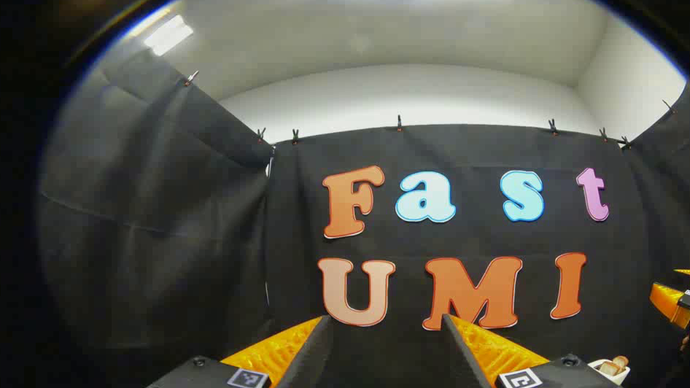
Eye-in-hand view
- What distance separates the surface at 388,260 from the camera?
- Close to 35 inches.
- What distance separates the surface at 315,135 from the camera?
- Close to 52 inches.
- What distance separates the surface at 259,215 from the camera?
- Close to 45 inches.
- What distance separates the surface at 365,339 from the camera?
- Close to 31 inches.
